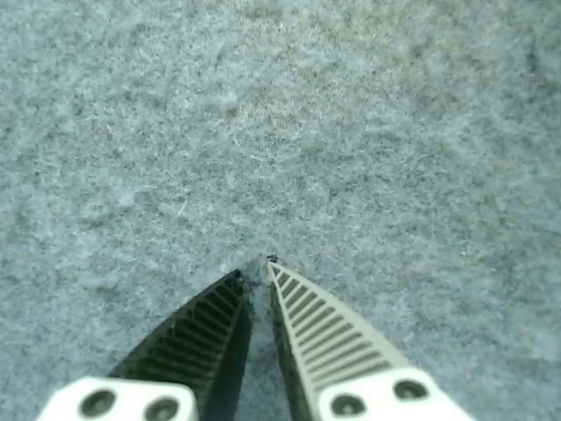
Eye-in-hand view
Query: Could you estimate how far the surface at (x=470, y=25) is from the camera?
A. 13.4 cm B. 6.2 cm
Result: A. 13.4 cm
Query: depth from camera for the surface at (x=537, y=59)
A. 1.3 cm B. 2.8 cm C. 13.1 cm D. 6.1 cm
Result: C. 13.1 cm
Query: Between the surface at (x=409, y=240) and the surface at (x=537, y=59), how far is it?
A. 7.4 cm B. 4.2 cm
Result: A. 7.4 cm
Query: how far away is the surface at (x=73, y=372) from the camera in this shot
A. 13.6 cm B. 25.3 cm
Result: A. 13.6 cm
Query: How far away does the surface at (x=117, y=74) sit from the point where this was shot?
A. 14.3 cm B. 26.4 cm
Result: A. 14.3 cm
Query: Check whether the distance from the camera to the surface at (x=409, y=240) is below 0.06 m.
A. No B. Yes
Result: A. No
